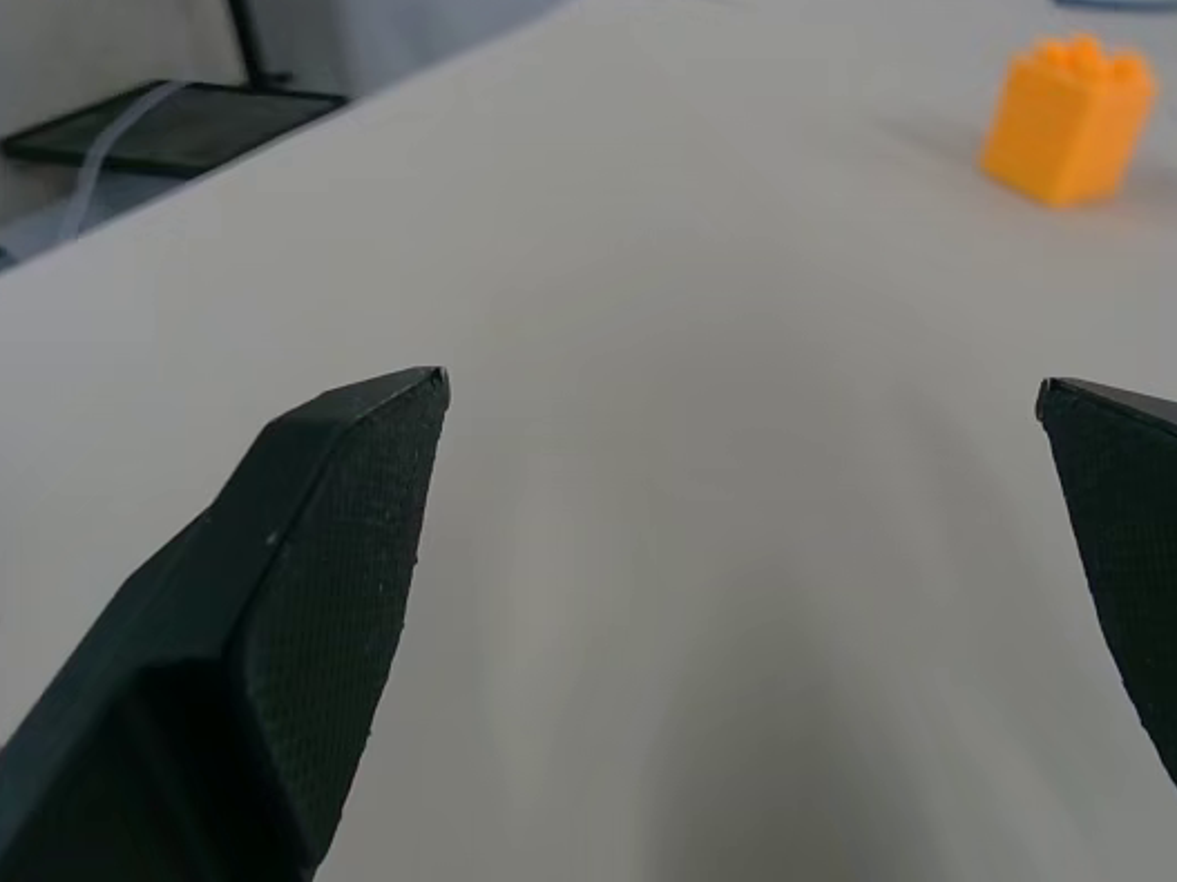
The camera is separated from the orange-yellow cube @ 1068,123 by 28.3 cm.
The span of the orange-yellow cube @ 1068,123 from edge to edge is 4.9 cm.
